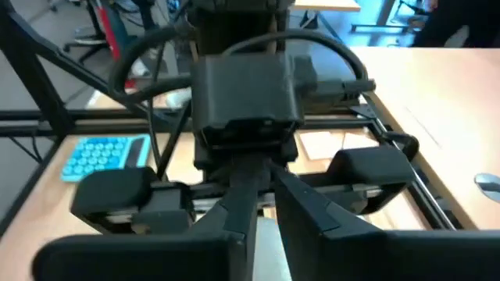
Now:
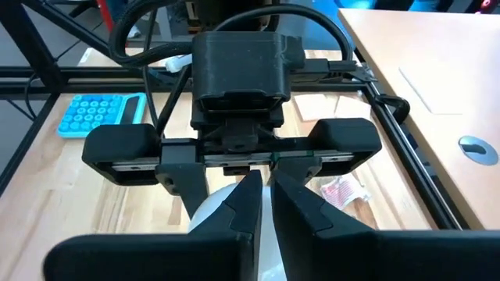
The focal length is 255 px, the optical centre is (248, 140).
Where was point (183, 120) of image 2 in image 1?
[187, 162]
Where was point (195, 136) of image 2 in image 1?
[199, 177]
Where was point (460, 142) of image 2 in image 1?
[476, 180]
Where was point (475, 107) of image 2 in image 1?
[485, 141]
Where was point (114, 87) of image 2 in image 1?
[120, 129]
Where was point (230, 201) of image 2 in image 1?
on the gripper
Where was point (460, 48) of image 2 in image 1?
[462, 82]
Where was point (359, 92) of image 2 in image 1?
[366, 129]
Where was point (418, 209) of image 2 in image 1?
hidden
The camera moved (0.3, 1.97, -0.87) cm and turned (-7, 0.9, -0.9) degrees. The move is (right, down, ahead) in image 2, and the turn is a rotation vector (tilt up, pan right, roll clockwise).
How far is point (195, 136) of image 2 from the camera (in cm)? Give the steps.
Same point in image 1: (199, 177)
Lens distortion: small
With the camera's turn undone = (199, 177) rotated by (7, -0.9, 0.9) degrees = (195, 145)
Shift in y = 145 - 136 = 9 px, too small to triangulate
Depth ≈ 52.1 cm
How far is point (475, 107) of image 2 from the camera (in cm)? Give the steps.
Same point in image 1: (485, 141)
Lens distortion: small
With the camera's turn undone = (485, 141) rotated by (7, -0.9, 0.9) degrees = (479, 114)
Shift in y = 114 - 107 = 7 px, too small to triangulate
Depth ≈ 63.0 cm
